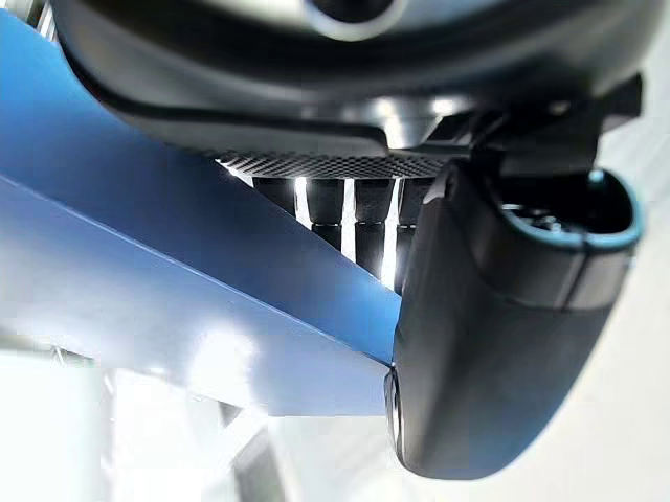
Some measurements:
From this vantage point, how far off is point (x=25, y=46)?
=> About 65 millimeters.
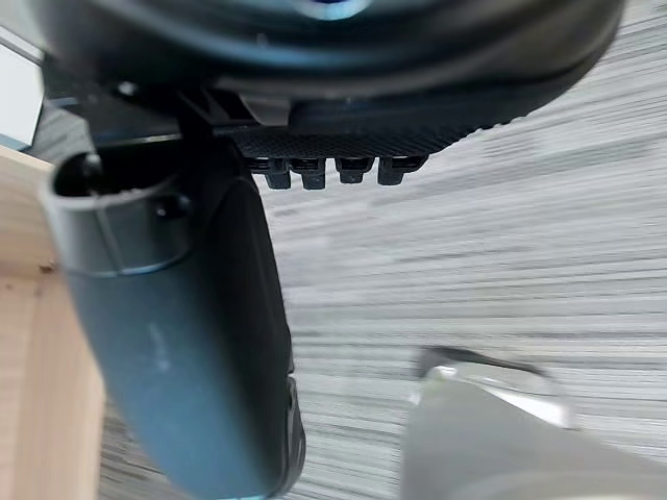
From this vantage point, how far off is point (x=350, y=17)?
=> About 40 millimeters.
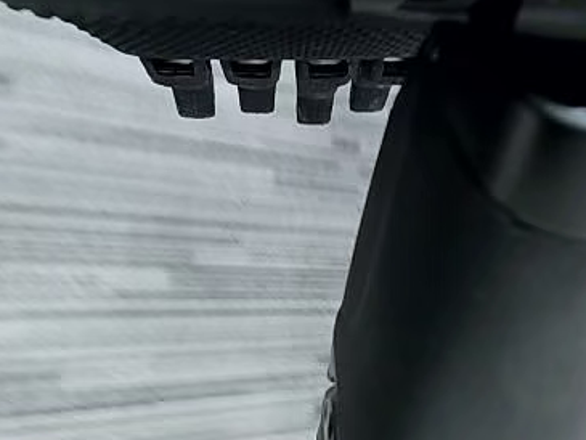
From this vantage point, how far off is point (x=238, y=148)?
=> About 633 millimeters.
